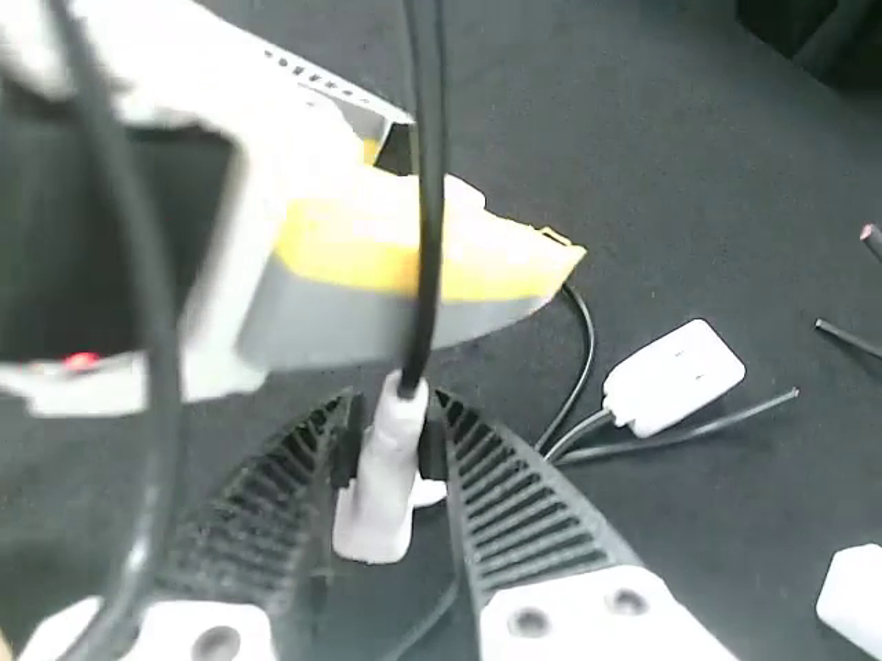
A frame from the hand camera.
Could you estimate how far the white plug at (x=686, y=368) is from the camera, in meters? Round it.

0.25m

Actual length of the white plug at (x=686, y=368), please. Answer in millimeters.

55mm

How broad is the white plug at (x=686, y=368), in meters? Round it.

0.03m

